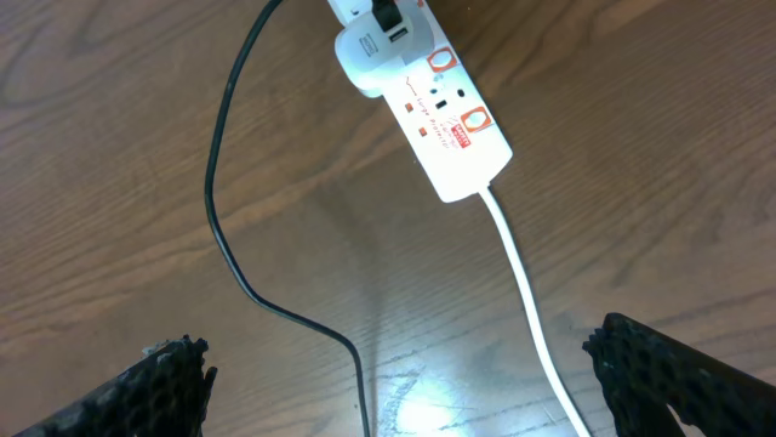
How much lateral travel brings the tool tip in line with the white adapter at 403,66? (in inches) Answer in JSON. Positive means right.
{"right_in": 0.5}

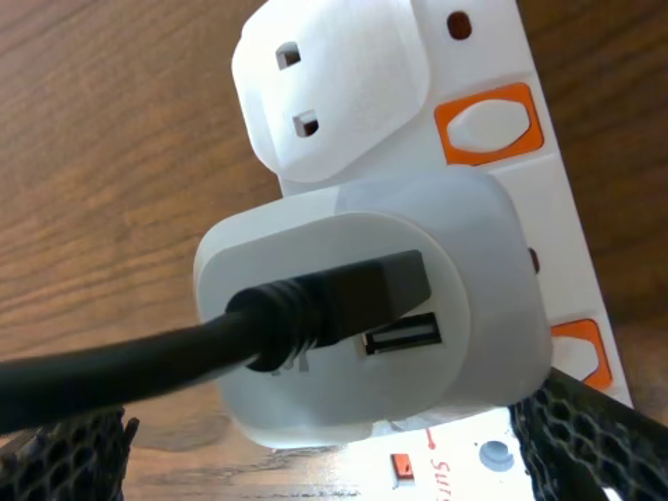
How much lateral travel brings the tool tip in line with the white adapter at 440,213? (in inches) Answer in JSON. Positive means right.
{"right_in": 0.9}

